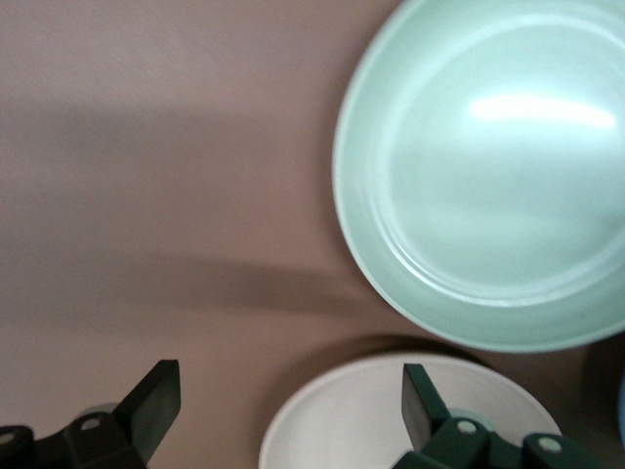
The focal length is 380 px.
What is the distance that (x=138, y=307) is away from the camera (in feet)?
0.82

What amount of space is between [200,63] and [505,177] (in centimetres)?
17.2

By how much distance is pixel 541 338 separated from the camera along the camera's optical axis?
198 millimetres

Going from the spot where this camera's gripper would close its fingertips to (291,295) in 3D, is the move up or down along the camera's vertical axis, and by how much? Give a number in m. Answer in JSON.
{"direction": "up", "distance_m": 0.027}

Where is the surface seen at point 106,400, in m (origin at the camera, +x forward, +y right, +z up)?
(0.278, -0.154, -0.119)

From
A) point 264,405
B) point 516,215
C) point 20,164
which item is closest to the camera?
point 516,215

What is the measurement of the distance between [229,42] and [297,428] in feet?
0.79

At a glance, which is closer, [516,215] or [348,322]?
[516,215]

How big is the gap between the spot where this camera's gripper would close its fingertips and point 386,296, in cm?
6.7

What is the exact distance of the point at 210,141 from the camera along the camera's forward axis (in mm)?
213

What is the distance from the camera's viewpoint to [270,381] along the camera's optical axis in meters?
0.26

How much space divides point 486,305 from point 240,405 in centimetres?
17.9

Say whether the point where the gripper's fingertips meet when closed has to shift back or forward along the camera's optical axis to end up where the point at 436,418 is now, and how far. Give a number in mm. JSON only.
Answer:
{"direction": "back", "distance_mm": 51}

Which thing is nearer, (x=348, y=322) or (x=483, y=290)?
(x=483, y=290)

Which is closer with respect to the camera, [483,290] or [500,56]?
[500,56]

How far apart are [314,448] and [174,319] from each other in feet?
0.44

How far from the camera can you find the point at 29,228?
9.39 inches

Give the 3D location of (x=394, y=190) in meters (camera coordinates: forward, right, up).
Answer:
(0.202, 0.042, 0.026)

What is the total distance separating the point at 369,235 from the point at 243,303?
9.6 centimetres

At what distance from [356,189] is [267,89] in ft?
0.24

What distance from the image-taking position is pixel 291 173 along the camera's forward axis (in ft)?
0.70

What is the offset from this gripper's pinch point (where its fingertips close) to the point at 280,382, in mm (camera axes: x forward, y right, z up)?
(95, -14, -37)

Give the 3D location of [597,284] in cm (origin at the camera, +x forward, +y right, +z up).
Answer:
(20.0, 15.0, -2.5)

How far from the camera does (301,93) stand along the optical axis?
7.92 inches

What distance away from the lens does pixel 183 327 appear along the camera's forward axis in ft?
0.83

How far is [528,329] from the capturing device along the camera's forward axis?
0.663 feet

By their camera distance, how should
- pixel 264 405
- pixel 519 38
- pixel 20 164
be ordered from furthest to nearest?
pixel 264 405 → pixel 20 164 → pixel 519 38
